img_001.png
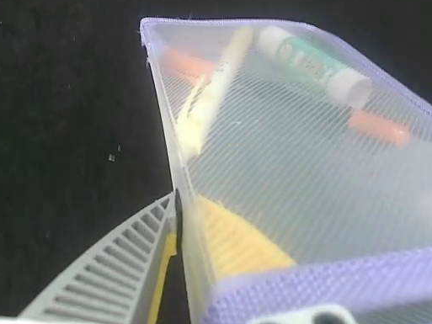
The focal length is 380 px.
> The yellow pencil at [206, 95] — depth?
Roughly 24cm from the viewpoint.
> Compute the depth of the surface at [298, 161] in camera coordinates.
22cm, roughly.
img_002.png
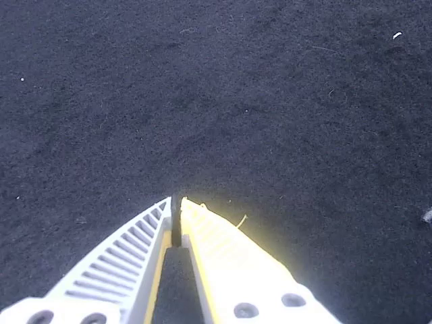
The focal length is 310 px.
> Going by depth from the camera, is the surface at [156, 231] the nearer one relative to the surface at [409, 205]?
yes
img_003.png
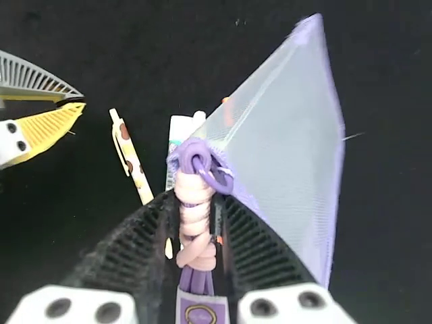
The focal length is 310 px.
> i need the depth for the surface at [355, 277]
That's 34cm.
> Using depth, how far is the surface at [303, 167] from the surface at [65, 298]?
~25cm
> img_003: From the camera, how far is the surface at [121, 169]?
The surface at [121, 169] sits about 28cm away.
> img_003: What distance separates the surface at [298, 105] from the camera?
Maybe 30cm.
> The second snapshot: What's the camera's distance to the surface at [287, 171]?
It's about 17cm away.
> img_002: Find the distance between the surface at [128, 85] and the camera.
19cm.
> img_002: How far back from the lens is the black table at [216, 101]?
I'd say 19cm.
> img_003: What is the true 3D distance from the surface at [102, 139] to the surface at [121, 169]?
They're about 3cm apart.
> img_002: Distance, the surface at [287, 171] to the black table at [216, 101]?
Roughly 6cm in a straight line.
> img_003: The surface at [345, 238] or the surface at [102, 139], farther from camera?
The surface at [345, 238] is more distant.
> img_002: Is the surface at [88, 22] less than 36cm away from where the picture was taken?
yes
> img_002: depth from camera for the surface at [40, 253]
About 15cm.
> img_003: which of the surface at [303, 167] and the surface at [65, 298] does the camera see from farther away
The surface at [303, 167] is more distant.
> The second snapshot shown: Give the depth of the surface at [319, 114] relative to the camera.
It's about 18cm away.
